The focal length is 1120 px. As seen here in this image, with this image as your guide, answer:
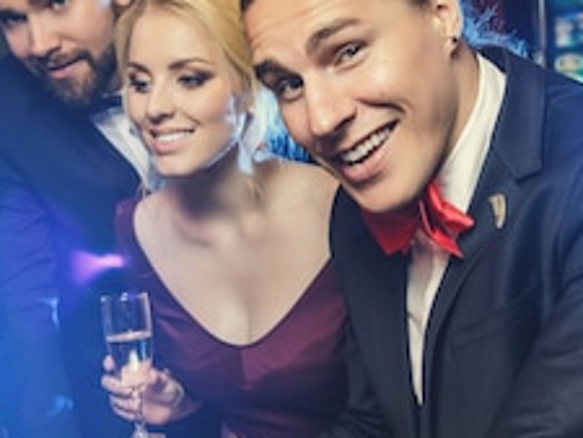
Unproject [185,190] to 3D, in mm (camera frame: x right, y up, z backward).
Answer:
(-177, 49, -1953)

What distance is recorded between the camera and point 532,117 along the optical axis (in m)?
1.30

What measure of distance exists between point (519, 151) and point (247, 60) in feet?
2.48

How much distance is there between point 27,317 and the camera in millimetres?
2186

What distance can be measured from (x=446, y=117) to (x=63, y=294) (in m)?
1.09

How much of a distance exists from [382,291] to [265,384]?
0.38 metres

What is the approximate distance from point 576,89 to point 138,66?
838 millimetres

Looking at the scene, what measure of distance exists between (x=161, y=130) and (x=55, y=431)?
0.51m

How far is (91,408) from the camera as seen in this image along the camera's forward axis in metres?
2.16

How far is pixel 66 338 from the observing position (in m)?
2.22

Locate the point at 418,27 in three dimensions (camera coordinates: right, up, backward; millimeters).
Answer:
(158, 238, -1383)

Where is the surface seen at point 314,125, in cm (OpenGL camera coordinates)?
(3, 11, -132)

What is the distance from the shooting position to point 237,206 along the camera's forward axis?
6.24 feet

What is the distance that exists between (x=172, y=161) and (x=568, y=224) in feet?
2.81

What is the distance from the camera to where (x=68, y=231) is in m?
2.21

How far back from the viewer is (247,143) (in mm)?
1936

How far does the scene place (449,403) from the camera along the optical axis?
49.1 inches

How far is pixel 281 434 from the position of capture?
175 centimetres
